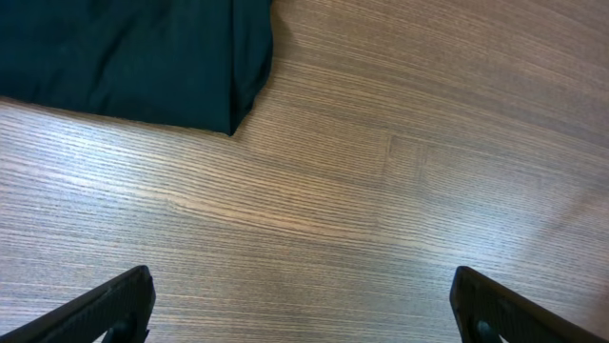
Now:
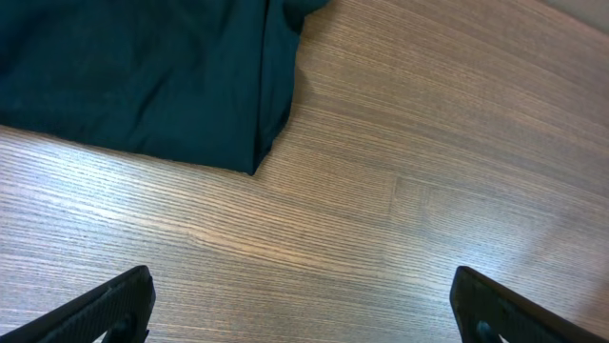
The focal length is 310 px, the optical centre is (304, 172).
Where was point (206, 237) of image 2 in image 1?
[185, 203]
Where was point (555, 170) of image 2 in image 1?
[566, 124]
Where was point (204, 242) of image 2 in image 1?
[184, 208]
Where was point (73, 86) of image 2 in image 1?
[22, 39]
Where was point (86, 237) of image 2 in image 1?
[58, 206]
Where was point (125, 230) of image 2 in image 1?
[99, 197]
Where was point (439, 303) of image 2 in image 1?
[437, 266]
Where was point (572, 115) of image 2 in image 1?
[587, 64]
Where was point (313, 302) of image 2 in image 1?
[303, 268]
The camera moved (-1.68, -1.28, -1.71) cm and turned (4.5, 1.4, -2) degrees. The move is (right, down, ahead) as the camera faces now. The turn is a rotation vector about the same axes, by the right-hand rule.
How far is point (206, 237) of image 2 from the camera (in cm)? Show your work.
In image 1: (185, 203)
Lens distortion: small
Without the rotation = (185, 203) rotated by (-4.5, -1.4, 2) degrees = (173, 224)
Disparity in x = 173 - 206 = -33 px
Pixels from centre = 173 - 304 = -131 px
Depth = (focal length × move right - pixels from centre × move ahead) / disparity = (310 × (-1.68) - (-131) × (-1.71)) / (-33) = (-520.8 - 224.01) / (-33) = -744.81 / (-33) = 22.6 cm
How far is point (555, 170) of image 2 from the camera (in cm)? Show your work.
In image 1: (566, 124)
Lens distortion: small
Without the rotation = (566, 124) rotated by (-4.5, -1.4, 2) degrees = (552, 158)
Disparity in y = 158 - 170 = -12 px
Pixels from centre = 158 - 172 = -14 px
Depth = (focal length × move down - pixels from centre × move ahead) / disparity = (310 × (-1.28) - (-14) × (-1.71)) / (-12) = (-396.8 - 23.94) / (-12) = -420.74 / (-12) = 35.1 cm
